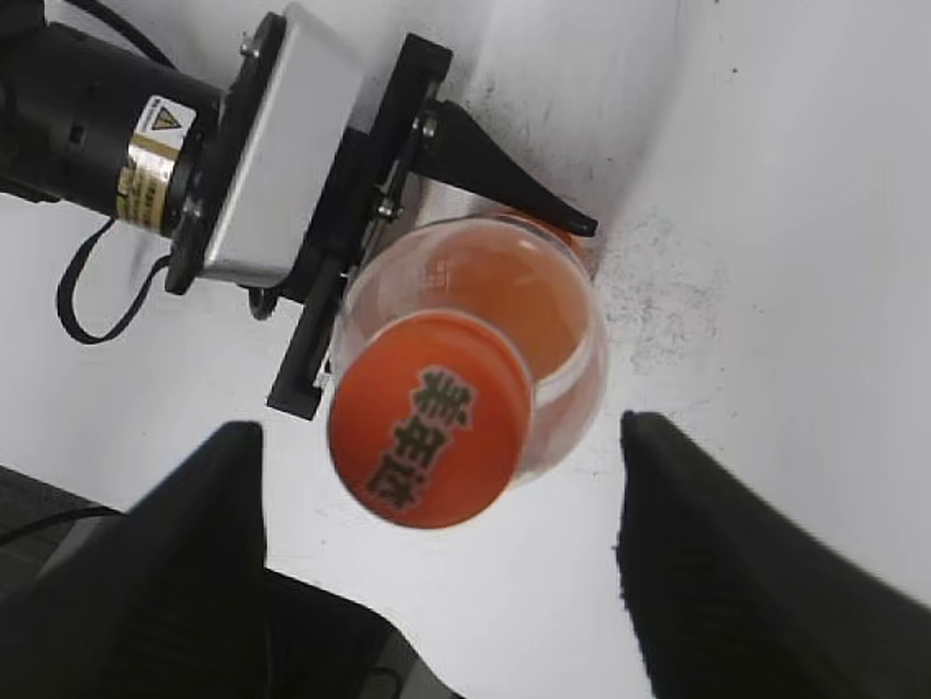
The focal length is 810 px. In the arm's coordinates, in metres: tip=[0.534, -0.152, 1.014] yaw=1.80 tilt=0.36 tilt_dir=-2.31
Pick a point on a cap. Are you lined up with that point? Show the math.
Cap: pixel (427, 417)
Going straight down, the gripper lands at: (442, 481)
Error right in the image ≈ 0.000 m
Error up in the image ≈ 0.011 m
Image right, in the arm's axes = (cos(yaw), sin(yaw)) = (cos(1.80), sin(1.80)) = (-0.227, 0.974)
Image up, in the arm's axes = (-sin(yaw), cos(yaw)) = (-0.974, -0.227)
Move = error right × image right + error up × image up = 0.000 × (-0.227, 0.974) + 0.011 × (-0.974, -0.227) = (-0.011, -0.002) m
New position = tip + move = (0.534, -0.152) + (-0.011, -0.002) = (0.523, -0.154) m
Distance to move = √((-0.011)² + (-0.002)²) = 0.011 m
Lined up (within 0.02 m)? 0.011 < 0.02, so yes
